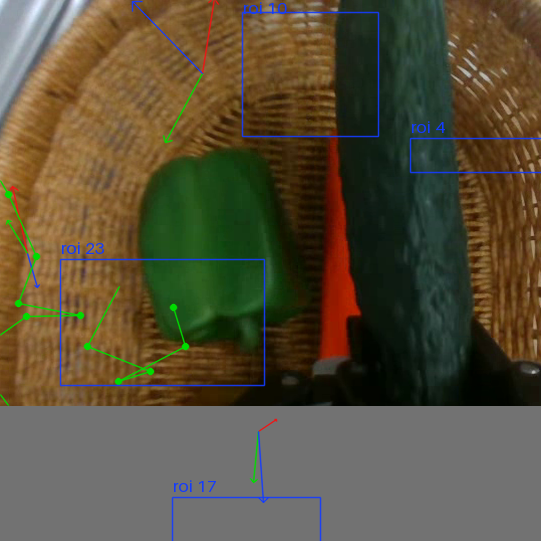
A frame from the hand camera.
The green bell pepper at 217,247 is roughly 7 centimetres across.
